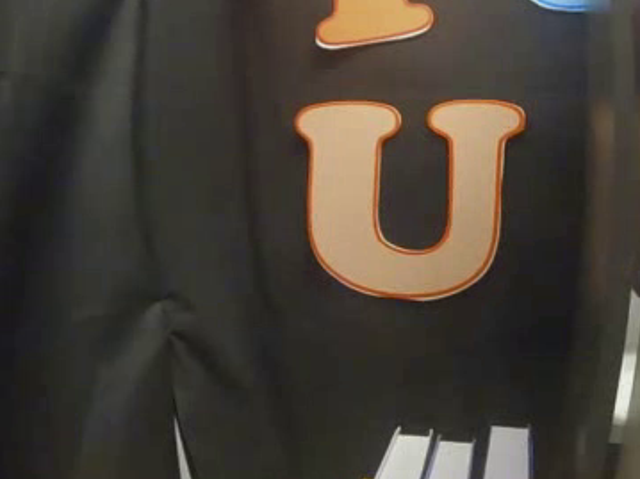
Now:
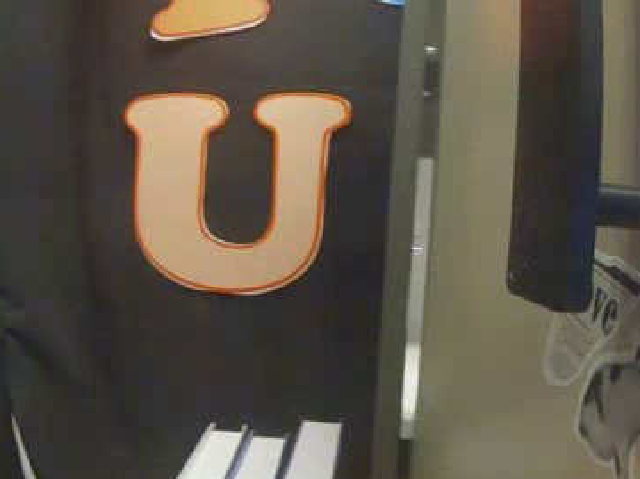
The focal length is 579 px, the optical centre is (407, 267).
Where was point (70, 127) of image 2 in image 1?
[237, 134]
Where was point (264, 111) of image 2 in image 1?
[437, 118]
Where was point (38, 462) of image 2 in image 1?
[196, 464]
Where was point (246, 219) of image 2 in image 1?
[422, 226]
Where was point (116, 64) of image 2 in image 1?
[282, 73]
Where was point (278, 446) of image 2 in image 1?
[468, 450]
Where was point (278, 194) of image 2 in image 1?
[455, 201]
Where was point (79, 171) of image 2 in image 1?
[250, 178]
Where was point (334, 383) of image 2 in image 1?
[507, 389]
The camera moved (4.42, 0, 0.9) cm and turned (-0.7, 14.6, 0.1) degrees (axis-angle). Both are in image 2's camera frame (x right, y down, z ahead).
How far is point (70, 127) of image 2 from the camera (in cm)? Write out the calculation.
Same point in image 1: (237, 134)
Lens distortion: too large to triangulate
Depth ≈ 75.4 cm
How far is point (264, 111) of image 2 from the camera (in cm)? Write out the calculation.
Same point in image 1: (437, 118)
Lens distortion: too large to triangulate
Depth ≈ 78.6 cm
